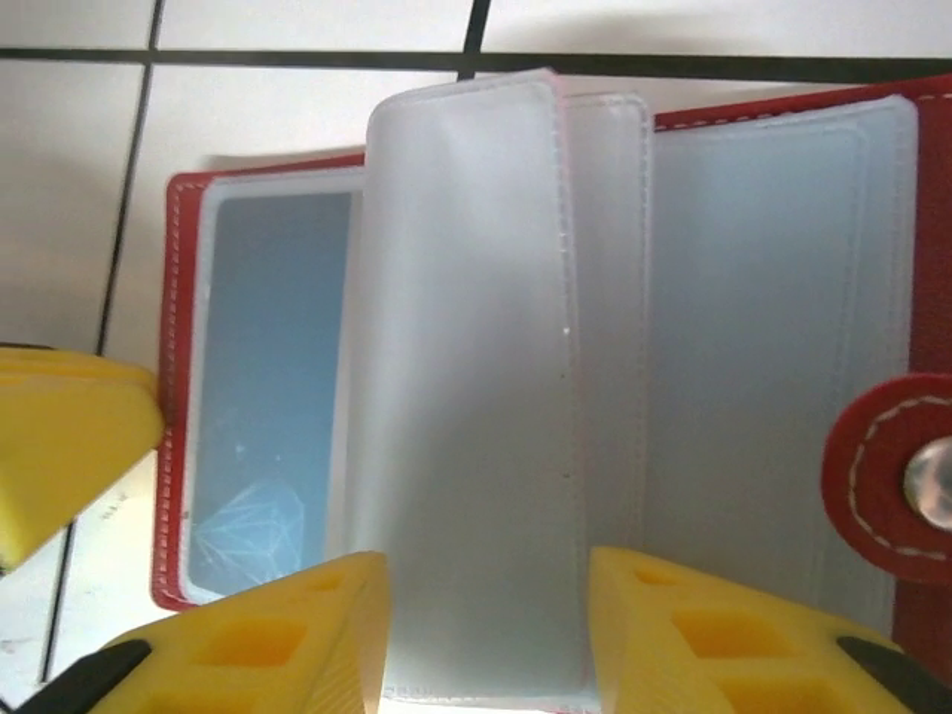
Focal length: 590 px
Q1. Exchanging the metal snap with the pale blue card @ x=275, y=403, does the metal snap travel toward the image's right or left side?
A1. left

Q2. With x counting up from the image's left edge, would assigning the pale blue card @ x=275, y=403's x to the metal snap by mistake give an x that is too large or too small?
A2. too small

